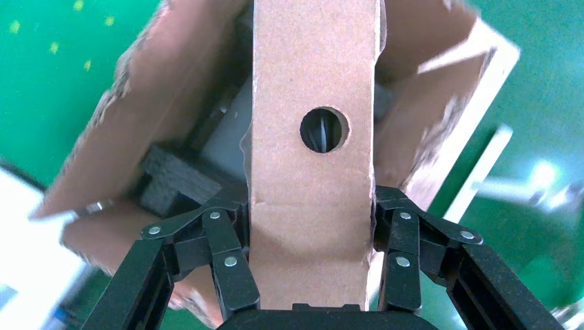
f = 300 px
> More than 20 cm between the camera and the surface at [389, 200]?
nope
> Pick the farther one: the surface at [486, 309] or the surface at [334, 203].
the surface at [334, 203]
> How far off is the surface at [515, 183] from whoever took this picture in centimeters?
approx. 60.2 cm
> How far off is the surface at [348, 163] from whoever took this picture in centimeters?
approx. 12.0 cm
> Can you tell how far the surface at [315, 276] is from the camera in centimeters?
approx. 12.3 cm
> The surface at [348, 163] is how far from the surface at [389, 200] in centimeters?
approx. 2.7 cm
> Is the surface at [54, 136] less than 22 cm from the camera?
nope
